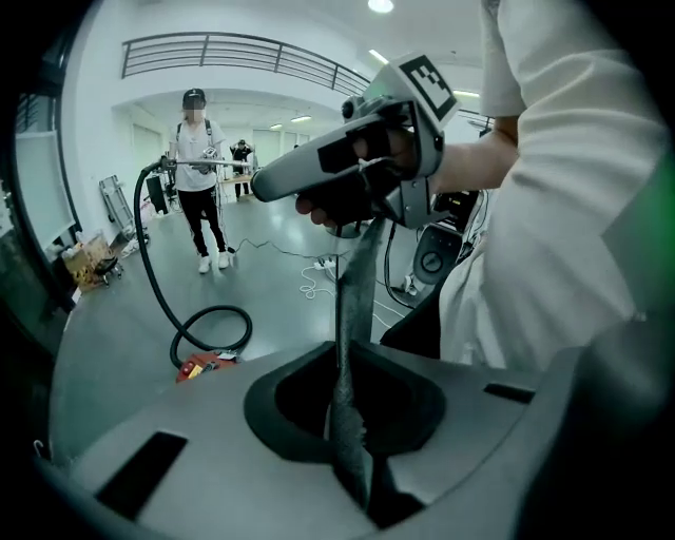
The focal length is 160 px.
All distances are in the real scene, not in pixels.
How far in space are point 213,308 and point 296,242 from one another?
1.29 m

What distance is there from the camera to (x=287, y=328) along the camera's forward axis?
108.5 centimetres

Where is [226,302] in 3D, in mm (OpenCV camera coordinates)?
(-937, 294, 1154)

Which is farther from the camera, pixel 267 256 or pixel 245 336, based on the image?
pixel 267 256

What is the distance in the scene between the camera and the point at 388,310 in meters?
1.35

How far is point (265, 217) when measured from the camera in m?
2.60

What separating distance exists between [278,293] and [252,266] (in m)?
0.51

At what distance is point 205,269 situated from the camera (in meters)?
1.33

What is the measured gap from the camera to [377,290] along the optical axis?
1546 millimetres

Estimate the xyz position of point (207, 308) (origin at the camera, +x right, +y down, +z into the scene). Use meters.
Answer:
(-1.056, 0.334, 1.048)

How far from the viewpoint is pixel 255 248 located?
1820 millimetres

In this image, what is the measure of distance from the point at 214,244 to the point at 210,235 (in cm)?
31.7

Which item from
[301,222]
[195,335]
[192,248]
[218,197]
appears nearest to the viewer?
[195,335]

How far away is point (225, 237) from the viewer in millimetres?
1440

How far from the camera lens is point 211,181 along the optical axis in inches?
42.16

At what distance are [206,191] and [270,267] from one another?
3.132 feet

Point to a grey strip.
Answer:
(354, 285)

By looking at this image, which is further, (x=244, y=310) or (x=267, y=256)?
(x=267, y=256)
